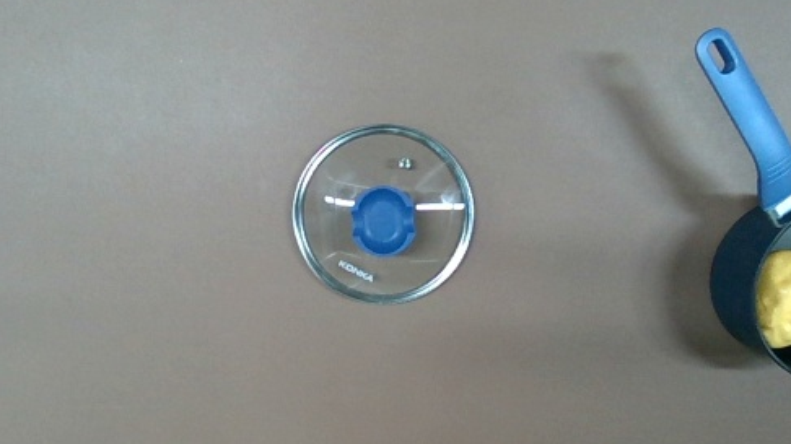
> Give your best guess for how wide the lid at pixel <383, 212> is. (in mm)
173 mm
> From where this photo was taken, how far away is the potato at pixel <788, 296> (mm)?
564 mm
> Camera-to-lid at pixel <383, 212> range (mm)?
550 mm
